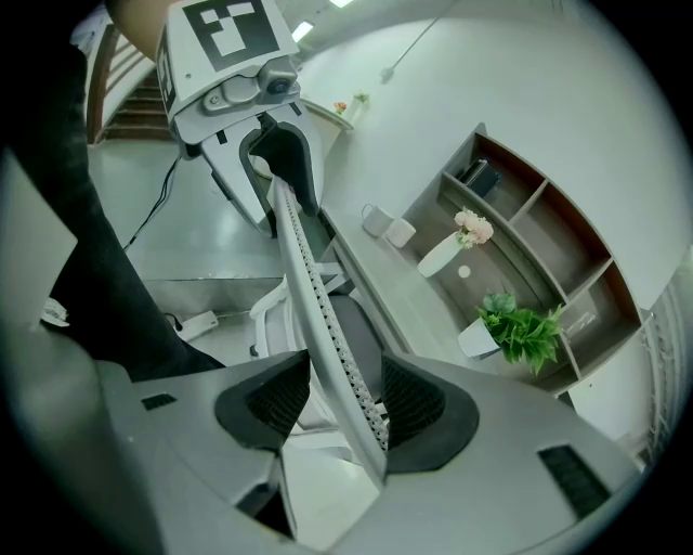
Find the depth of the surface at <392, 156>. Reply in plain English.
The surface at <392, 156> is at a depth of 836 mm.

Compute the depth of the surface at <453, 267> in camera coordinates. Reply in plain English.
Along the camera's viewing axis, the surface at <453, 267> is 642 mm out.

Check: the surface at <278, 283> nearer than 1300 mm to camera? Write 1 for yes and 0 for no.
1

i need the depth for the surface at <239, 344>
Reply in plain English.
Seen from the camera, the surface at <239, 344> lies at a depth of 721 mm.

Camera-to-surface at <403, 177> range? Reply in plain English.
The distance between the lens and the surface at <403, 177> is 802 mm.

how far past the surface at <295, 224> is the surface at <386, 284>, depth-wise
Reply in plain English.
Behind the surface at <295, 224>, at a greater camera distance, sits the surface at <386, 284>, by 292 mm.

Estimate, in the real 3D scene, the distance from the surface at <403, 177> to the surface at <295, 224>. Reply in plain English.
The straight-line distance between the surface at <403, 177> and the surface at <295, 224> is 910 mm.

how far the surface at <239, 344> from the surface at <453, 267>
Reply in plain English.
The actual distance between the surface at <239, 344> and the surface at <453, 267> is close to 1096 mm.

